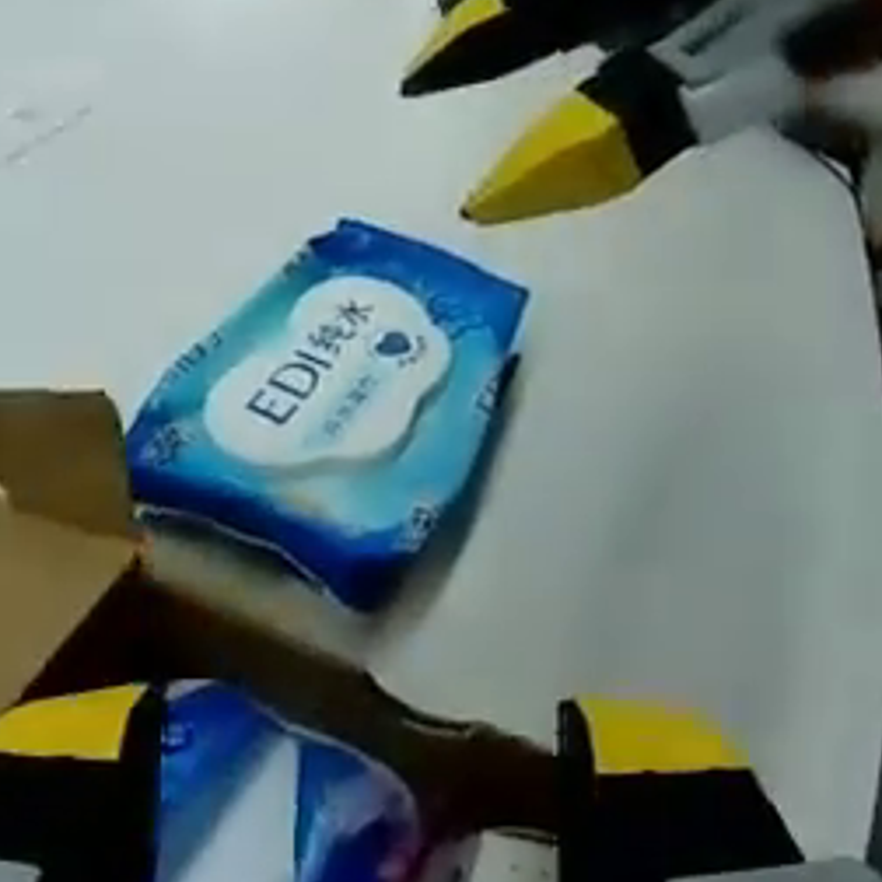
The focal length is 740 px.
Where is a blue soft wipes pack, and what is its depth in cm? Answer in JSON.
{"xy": [316, 428], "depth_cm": 26.0}
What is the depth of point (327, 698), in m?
0.17
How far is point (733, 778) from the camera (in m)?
0.08
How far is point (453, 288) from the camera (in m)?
0.32
